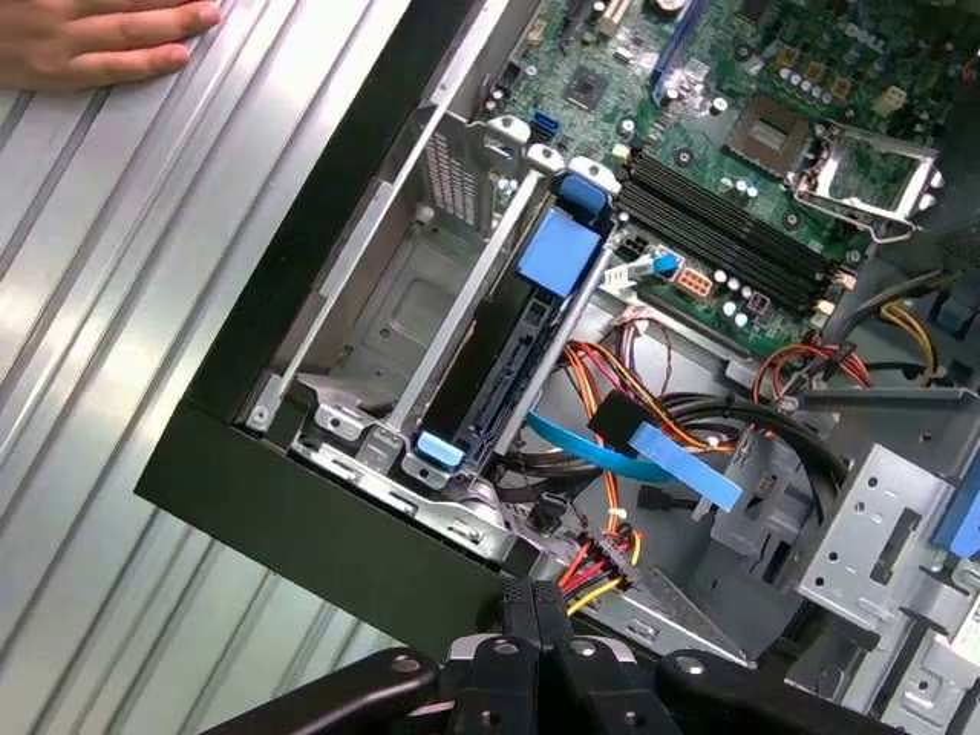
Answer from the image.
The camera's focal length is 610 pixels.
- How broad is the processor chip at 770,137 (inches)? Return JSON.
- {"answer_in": 1.7}
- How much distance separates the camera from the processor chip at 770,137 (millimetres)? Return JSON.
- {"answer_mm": 363}
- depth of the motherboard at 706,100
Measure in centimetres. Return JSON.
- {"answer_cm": 36.3}
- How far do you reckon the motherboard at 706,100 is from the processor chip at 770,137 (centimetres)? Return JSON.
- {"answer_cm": 4.5}
